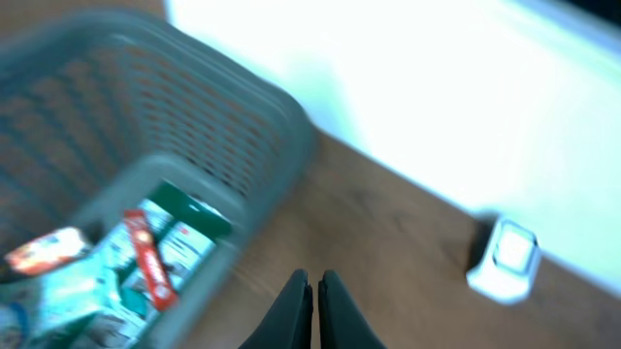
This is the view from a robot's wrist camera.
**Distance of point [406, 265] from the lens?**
0.59 metres

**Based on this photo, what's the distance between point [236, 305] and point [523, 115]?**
0.53 metres

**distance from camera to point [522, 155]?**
0.52 metres

